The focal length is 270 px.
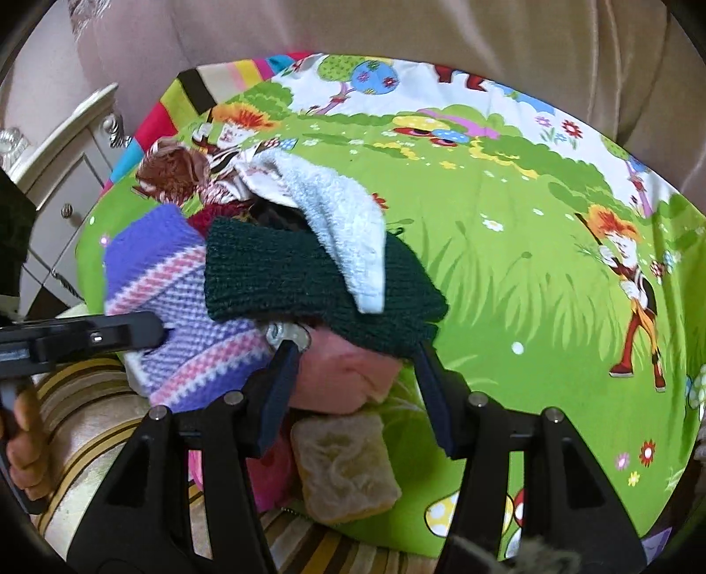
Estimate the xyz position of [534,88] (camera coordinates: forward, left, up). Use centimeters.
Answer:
(32.4, -32.1, 33.6)

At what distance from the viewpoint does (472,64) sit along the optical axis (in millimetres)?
347

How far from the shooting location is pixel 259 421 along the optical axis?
2.78 inches

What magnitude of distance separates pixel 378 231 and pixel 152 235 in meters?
0.12

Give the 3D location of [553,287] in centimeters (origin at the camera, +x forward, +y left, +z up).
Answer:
(19.9, -17.7, -1.2)

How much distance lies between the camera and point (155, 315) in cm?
10.6

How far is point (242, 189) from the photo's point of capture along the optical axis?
17.3cm

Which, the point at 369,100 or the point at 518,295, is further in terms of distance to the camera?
the point at 369,100

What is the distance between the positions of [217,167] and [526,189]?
41.1cm

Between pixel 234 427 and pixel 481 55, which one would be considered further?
pixel 481 55

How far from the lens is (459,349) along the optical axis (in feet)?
0.58

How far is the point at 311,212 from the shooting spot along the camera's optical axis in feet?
0.50

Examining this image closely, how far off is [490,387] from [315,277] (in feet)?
0.45

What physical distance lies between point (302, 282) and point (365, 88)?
1.612 feet

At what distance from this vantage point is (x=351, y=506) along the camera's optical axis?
0.10 m

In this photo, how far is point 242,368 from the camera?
4.22 inches

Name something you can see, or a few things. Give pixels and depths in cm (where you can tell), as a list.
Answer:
- white cabinet [66,168]
- dark green knit [300,274]: 13.0 cm
- pink cloth [344,375]: 13.4 cm
- light blue towel [340,221]: 13.3 cm

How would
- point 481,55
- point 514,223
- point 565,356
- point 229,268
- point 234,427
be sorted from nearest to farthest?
1. point 234,427
2. point 229,268
3. point 565,356
4. point 514,223
5. point 481,55
